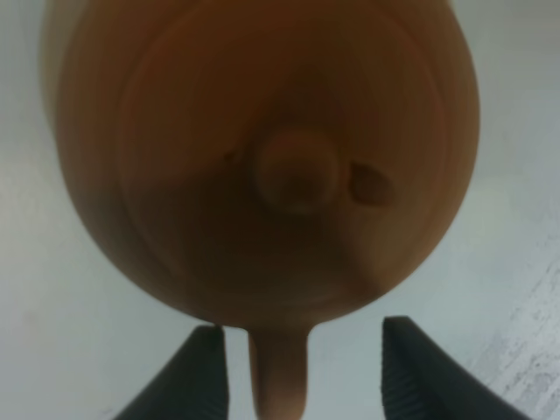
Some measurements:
[request] Is it the point at (209,374) or the point at (544,118) that's closer to the camera?
[reply] point at (209,374)
[request] Which object, the point at (531,24) or the point at (371,388), has more distance to the camera?
[reply] point at (371,388)
[request] Estimate the distance between the camera and the point at (70,319). Report lengths in cm.
[reply] 17.1
[request] Need depth of the point at (494,199) from the camera. Report lengths in cm.
[reply] 17.4
[request] Tell me how far into the scene the point at (24,229) sits, measured from the camera. Report lengths in cm.
[reply] 15.8
